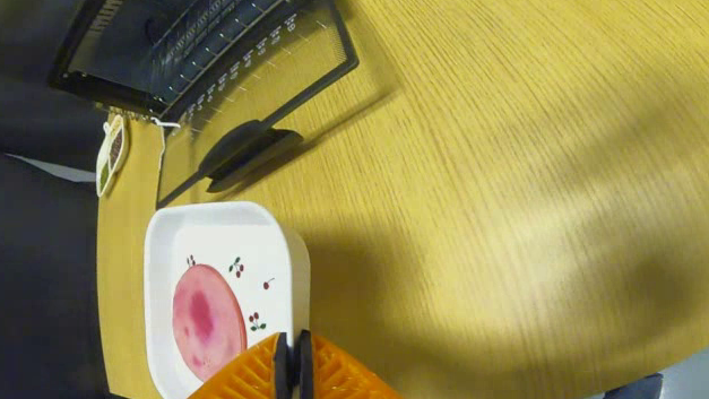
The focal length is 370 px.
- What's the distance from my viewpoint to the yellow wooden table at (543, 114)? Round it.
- Roughly 18cm from the viewpoint.
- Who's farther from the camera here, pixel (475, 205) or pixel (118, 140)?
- Pixel (118, 140) is the more distant one.
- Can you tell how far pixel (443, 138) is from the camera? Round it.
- 22cm or so.
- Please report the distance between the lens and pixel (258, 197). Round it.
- It's about 31cm away.
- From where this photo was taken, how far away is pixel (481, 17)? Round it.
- Pixel (481, 17) sits about 20cm away.
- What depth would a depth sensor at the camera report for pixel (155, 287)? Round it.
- Looks like 23cm.
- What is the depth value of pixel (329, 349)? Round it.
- About 13cm.
